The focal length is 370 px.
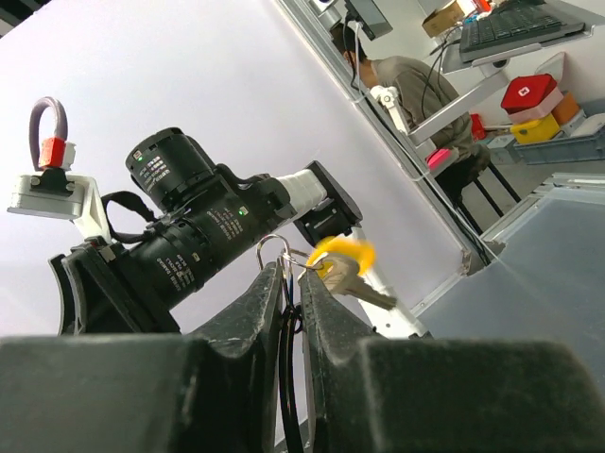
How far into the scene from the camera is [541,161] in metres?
2.60

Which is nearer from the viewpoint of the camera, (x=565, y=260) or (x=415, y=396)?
(x=415, y=396)

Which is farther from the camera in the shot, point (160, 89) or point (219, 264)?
point (160, 89)

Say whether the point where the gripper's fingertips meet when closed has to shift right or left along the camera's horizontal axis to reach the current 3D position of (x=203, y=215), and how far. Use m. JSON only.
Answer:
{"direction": "left", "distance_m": 0.071}

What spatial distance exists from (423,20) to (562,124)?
1.39m

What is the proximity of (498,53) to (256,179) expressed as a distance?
0.42 metres

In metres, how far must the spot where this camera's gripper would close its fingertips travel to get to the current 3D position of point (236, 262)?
0.65

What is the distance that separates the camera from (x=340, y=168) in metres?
0.78

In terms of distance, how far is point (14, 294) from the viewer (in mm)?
726

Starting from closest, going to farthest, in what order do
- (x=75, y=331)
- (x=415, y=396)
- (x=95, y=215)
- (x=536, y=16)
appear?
(x=415, y=396) < (x=75, y=331) < (x=95, y=215) < (x=536, y=16)

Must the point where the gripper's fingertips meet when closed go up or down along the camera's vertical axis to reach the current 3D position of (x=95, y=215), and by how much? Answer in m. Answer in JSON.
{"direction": "up", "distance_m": 0.028}

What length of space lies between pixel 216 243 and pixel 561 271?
0.63 m

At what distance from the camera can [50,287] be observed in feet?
2.41

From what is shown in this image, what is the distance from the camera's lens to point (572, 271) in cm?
61.9

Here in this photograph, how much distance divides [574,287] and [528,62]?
2.65 metres

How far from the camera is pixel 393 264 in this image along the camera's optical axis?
83.7 cm

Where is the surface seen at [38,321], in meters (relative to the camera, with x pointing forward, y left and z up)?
(0.746, 0.524, -0.188)

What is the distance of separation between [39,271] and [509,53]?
89.3 cm

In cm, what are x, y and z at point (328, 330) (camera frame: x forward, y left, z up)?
(8.3, -0.7, -2.3)

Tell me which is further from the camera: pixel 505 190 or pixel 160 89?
pixel 505 190

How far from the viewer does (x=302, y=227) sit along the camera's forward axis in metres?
0.59

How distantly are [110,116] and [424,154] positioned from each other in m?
0.62

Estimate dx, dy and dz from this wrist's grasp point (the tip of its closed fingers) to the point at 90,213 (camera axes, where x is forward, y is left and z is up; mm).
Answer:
(114, 145, 30)

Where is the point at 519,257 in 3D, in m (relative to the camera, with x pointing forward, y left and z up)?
(0.736, -0.448, -0.056)

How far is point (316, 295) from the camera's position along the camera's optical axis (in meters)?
0.11

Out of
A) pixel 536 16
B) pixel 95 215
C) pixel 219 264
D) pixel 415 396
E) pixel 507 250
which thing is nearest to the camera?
pixel 415 396

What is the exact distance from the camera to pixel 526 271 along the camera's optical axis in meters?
0.69
